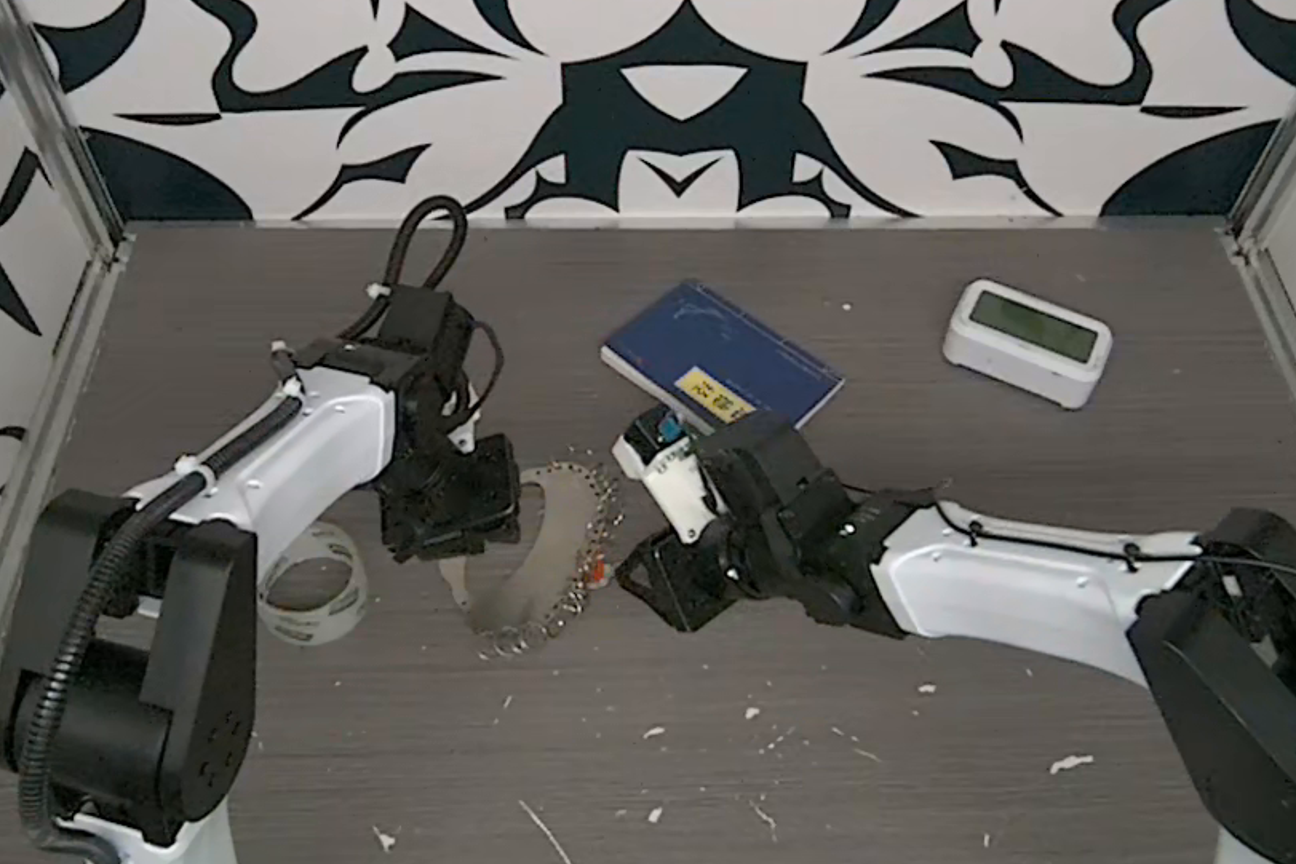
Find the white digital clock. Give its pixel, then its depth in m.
(1058, 353), 1.072 m
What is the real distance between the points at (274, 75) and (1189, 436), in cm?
91.0
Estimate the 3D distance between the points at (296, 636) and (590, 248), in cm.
50.0
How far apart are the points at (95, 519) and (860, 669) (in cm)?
61.3
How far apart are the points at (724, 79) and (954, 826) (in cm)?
66.8
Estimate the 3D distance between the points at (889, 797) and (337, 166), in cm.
77.6
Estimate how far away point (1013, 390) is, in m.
1.09
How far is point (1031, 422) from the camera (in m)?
1.09
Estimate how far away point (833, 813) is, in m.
0.86
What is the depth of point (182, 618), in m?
0.50
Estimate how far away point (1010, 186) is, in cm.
124.8
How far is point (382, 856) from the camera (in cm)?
85.0
